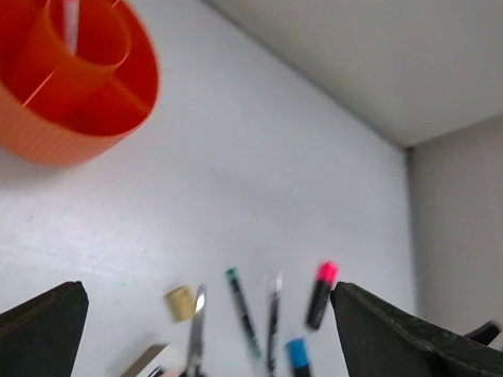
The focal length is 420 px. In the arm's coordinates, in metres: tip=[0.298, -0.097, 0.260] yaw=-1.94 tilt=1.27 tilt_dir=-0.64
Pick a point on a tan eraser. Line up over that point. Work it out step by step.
Tan eraser: at (181, 300)
Spot straight below the gripper: (15, 332)
Offset right in the image ≈ 0.155 m
Offset up in the image ≈ 0.040 m
Image right, in the arm's axes = (cos(yaw), sin(yaw)) = (cos(-1.94), sin(-1.94)) = (-0.361, -0.933)
Image up, in the arm's axes = (-sin(yaw), cos(yaw)) = (0.933, -0.361)
Move = offset right × image right + offset up × image up = 0.155 × (-0.361, -0.933) + 0.040 × (0.933, -0.361) = (-0.019, -0.159) m
New position = tip + move = (0.298, -0.097) + (-0.019, -0.159) = (0.279, -0.256) m
Length of the move = √((-0.019)² + (-0.159)²) = 0.160 m
Lined up before the move (within 0.02 m)? 0.160 ≥ 0.02, so no
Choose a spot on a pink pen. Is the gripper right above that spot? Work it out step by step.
Pink pen: at (72, 9)
Spot straight below the gripper: (15, 332)
Offset right in the image ≈ -0.022 m (measured in the arm's xy plane; from this camera angle, the point appears right of the landing spot)
Offset up in the image ≈ 0.217 m
Image right, in the arm's axes = (cos(yaw), sin(yaw)) = (cos(-1.94), sin(-1.94)) = (-0.361, -0.933)
Image up, in the arm's axes = (-sin(yaw), cos(yaw)) = (0.933, -0.361)
Move = offset right × image right + offset up × image up = -0.022 × (-0.361, -0.933) + 0.217 × (0.933, -0.361) = (0.210, -0.058) m
New position = tip + move = (0.298, -0.097) + (0.210, -0.058) = (0.508, -0.155) m
Length of the move = √(0.210² + (-0.058)²) = 0.218 m
Lined up (within 0.02 m)? 0.218 ≥ 0.02, so no
